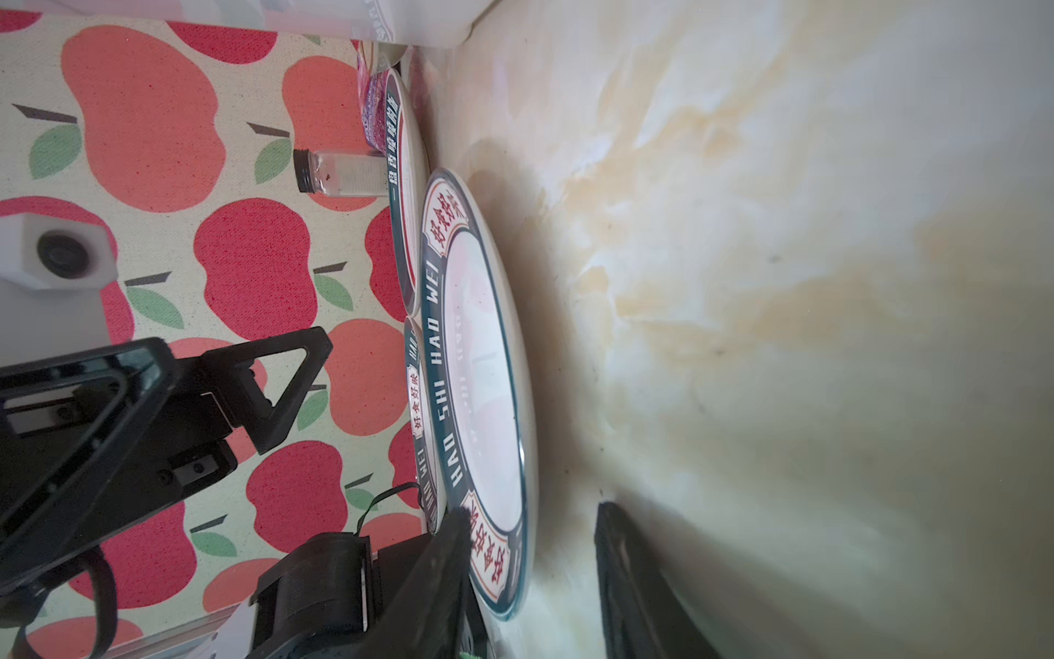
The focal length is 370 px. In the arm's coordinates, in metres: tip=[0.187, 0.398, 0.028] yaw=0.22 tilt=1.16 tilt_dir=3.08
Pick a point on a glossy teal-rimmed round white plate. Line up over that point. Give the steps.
Glossy teal-rimmed round white plate: at (484, 364)
Spot straight below the gripper: (598, 507)
Gap right in the image ≈ -0.091 m
Gap up in the image ≈ 0.012 m
Image right, in the arm's axes = (cos(yaw), sin(yaw)) = (cos(0.22), sin(0.22)) = (0.976, 0.218)
Image up, in the arm's axes = (-sin(yaw), cos(yaw)) = (-0.218, 0.976)
Move = gap right · image right + gap up · image up = -0.091 · (0.976, 0.218) + 0.012 · (-0.218, 0.976) = (-0.091, -0.008) m
New position = tip + move = (0.187, 0.398) + (-0.091, -0.008) = (0.096, 0.390) m
Length of the move = √((-0.091)² + (-0.008)²) = 0.091 m
Lined up already (within 0.02 m)? 0.091 ≥ 0.02, so no
